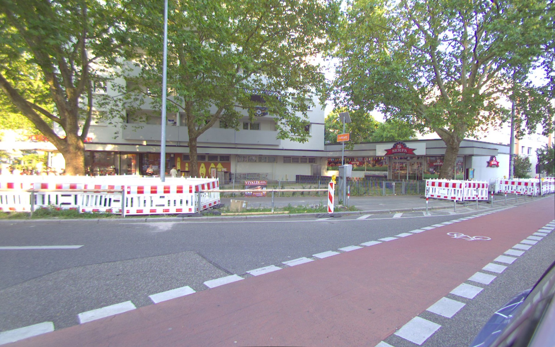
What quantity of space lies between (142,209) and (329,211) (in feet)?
20.5

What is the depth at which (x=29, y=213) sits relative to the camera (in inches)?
343

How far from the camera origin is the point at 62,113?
1574cm

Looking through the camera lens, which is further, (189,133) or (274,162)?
(274,162)

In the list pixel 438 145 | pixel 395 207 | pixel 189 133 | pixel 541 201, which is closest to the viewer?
pixel 395 207

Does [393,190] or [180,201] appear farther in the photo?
[393,190]

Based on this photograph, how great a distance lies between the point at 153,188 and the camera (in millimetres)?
9155

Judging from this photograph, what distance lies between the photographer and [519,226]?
8152mm

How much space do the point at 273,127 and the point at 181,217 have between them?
23.9m

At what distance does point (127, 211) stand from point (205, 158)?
20224 millimetres

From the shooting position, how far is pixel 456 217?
9736 mm

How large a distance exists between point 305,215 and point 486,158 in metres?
26.4

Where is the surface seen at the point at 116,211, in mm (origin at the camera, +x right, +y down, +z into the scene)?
(-6006, 1518, 10965)

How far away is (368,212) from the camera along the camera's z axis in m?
10.9

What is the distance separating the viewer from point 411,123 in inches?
1069

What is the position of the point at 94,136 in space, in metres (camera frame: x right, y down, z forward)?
(-16.12, -2.92, 25.81)

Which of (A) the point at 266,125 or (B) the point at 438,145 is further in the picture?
(A) the point at 266,125

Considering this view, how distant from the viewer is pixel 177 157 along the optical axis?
27839 millimetres

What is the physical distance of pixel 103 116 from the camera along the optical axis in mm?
22426

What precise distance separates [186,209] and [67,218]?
10.7 feet

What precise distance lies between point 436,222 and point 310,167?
2348 cm

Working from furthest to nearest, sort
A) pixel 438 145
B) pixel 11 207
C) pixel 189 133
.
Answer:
pixel 438 145
pixel 189 133
pixel 11 207

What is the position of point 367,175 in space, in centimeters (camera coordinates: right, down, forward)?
(937, 47, 2860)
